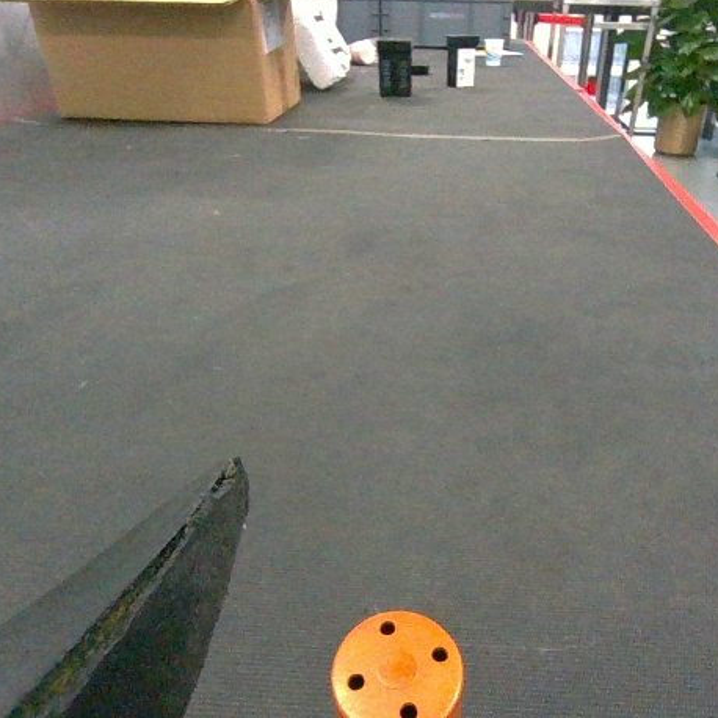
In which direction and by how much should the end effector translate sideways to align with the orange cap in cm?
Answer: left: 1.8 cm
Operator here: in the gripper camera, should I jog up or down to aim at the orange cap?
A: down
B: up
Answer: A
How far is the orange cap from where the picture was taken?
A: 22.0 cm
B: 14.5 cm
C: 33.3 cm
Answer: A
